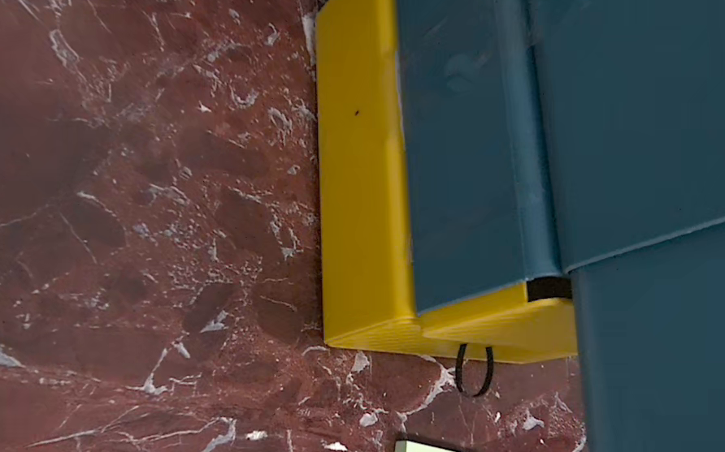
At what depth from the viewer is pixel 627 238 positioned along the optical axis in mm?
179

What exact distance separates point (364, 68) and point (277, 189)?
7.9 cm

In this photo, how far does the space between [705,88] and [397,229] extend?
13.3cm

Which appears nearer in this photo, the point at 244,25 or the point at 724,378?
the point at 724,378

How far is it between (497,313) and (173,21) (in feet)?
0.76

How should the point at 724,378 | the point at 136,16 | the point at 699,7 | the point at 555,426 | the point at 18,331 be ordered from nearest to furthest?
the point at 724,378 → the point at 699,7 → the point at 18,331 → the point at 136,16 → the point at 555,426

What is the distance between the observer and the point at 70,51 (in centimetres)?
27.0

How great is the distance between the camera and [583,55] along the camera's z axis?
208 millimetres

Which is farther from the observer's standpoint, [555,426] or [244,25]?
[555,426]

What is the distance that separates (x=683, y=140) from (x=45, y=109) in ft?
0.84

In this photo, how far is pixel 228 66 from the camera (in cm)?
32.7

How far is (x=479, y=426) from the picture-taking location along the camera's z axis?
14.50 inches

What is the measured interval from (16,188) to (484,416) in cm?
30.8

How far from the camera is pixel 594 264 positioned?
18.7 centimetres

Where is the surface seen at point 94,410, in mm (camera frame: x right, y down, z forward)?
(-117, 76, 224)

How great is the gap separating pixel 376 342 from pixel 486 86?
13.3 centimetres

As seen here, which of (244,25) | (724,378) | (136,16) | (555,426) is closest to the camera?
(724,378)

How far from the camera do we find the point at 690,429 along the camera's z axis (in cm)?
15.4

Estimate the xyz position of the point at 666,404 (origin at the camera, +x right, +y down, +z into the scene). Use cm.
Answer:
(9.0, 5.1, 16.1)

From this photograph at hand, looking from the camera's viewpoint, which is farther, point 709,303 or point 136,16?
point 136,16

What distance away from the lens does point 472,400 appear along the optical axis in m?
0.37

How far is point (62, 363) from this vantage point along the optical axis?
0.731 feet

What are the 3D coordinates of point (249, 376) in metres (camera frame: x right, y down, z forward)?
(-0.059, 0.074, 0.273)
